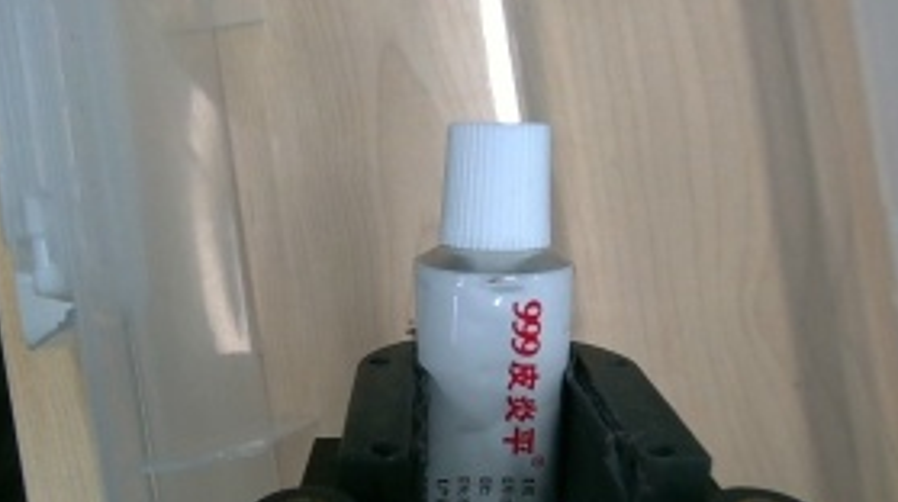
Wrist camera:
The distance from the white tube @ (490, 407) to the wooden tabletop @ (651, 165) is 0.150m.
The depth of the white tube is 0.090m.
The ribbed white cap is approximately 0.014m in width.
